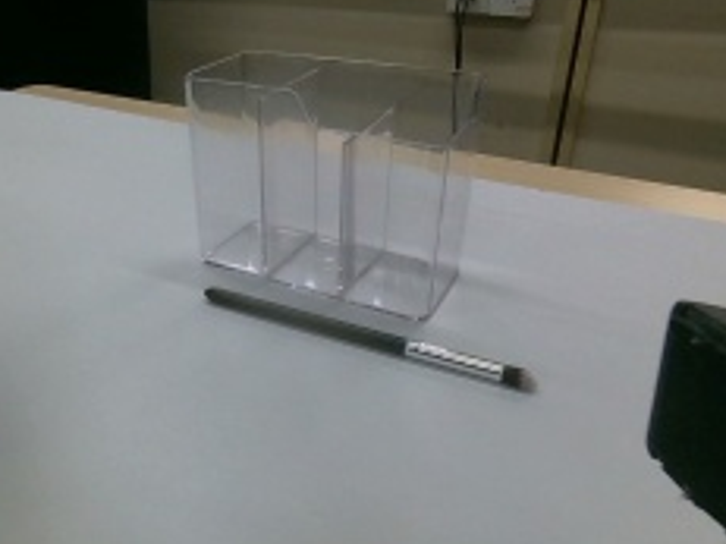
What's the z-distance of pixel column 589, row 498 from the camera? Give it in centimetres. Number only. 24
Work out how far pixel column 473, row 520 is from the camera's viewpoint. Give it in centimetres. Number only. 22
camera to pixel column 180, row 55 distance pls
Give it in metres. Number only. 1.79
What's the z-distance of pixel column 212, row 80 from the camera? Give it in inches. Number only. 12
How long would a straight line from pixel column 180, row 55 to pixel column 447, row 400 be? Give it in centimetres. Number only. 173
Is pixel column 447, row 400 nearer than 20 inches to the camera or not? yes
